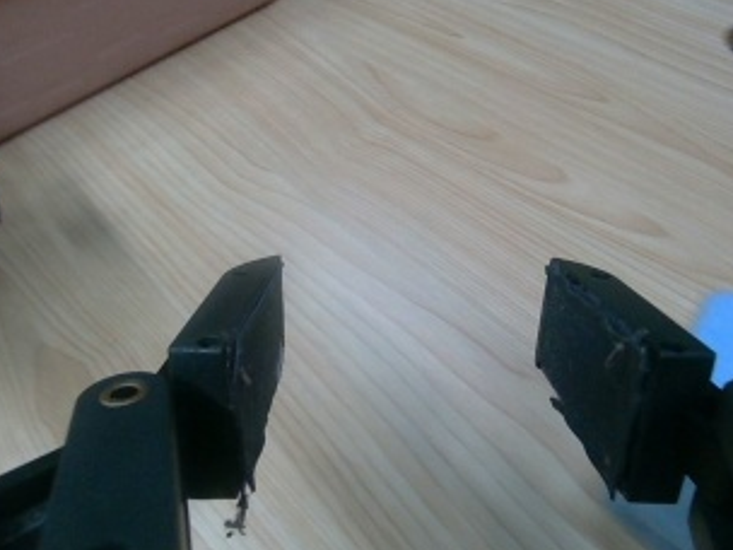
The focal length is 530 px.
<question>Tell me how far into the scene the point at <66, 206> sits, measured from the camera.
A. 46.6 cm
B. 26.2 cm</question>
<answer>B</answer>
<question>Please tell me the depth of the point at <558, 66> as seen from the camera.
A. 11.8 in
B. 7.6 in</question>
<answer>A</answer>
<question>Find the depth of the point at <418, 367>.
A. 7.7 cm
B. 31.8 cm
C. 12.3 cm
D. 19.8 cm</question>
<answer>D</answer>
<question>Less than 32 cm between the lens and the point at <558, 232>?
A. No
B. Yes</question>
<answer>B</answer>
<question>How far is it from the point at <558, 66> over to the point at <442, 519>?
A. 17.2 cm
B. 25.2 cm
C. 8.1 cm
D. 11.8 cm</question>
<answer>B</answer>
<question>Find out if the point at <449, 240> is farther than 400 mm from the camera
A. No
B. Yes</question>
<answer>A</answer>
